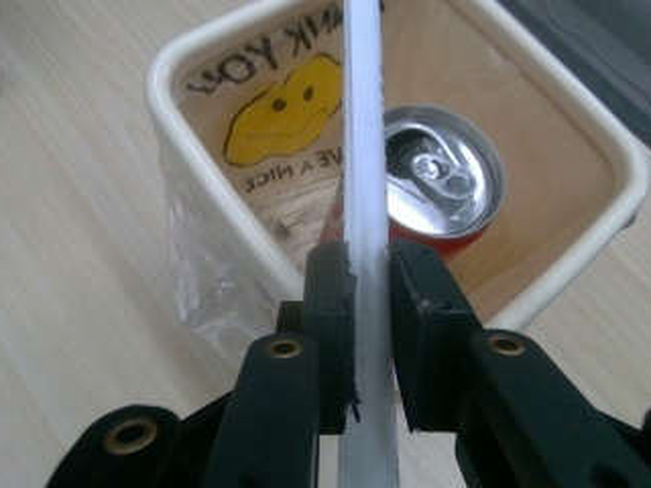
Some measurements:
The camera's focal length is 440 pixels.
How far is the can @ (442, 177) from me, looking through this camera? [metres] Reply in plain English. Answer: From the viewpoint of this photo, the can @ (442, 177) is 0.154 metres away.
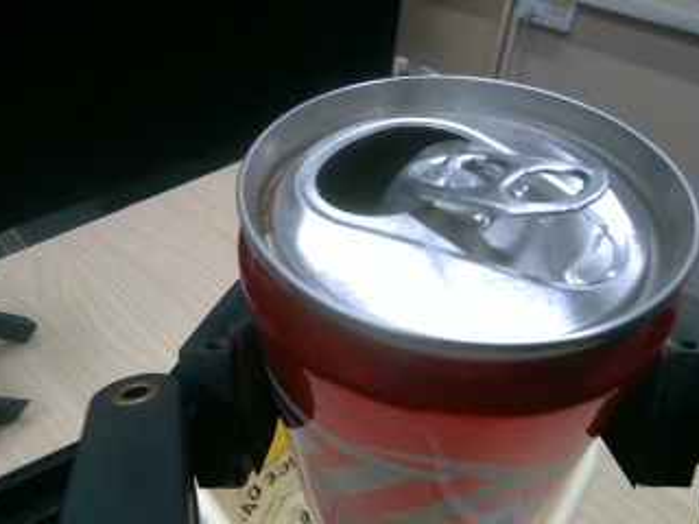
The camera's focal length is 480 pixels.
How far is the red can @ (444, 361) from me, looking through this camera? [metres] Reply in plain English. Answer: From the viewpoint of this photo, the red can @ (444, 361) is 0.059 metres away.
